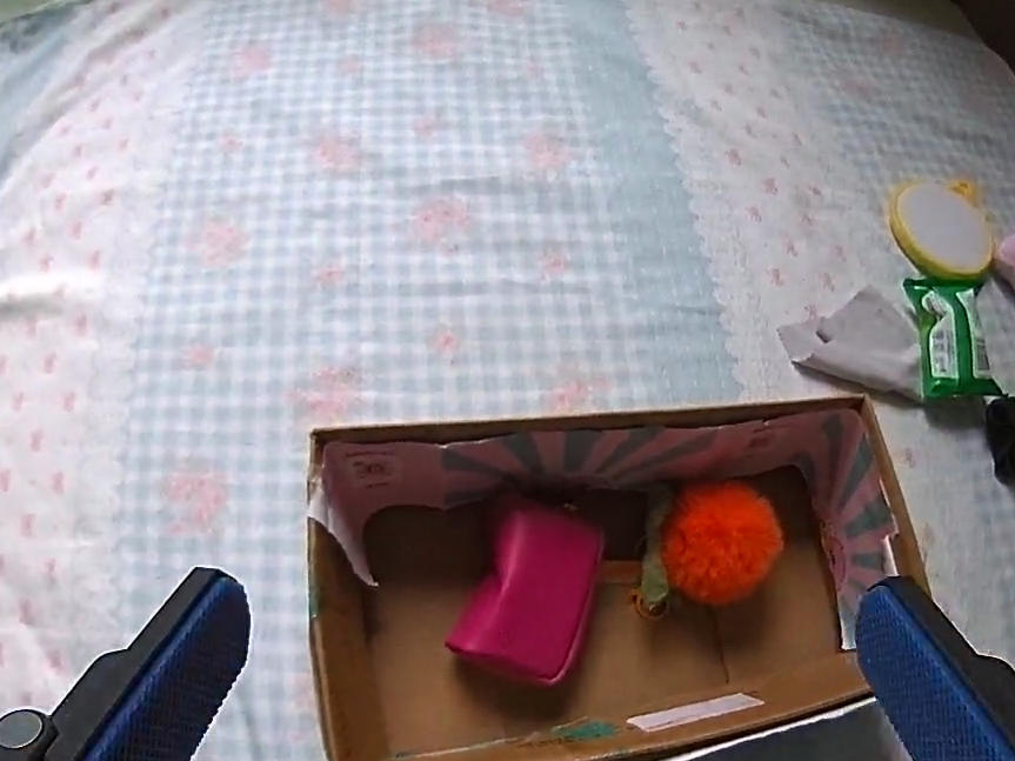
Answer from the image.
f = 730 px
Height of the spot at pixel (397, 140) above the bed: 0.0 centimetres
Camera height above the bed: 43.7 centimetres
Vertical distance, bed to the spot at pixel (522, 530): 4.7 centimetres
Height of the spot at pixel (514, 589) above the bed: 5.0 centimetres
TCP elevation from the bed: 30.5 centimetres
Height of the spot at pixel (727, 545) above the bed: 5.7 centimetres
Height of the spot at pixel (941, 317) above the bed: 2.7 centimetres
